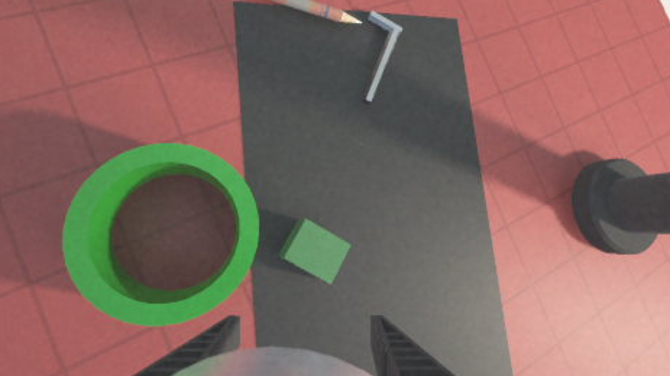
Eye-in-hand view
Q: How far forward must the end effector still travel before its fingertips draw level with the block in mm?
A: 108
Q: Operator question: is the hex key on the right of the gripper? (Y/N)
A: Y
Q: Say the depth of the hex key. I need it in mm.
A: 313
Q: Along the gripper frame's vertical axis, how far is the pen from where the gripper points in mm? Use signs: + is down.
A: -191
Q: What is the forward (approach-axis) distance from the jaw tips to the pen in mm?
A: 151
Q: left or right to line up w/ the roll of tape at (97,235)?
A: left
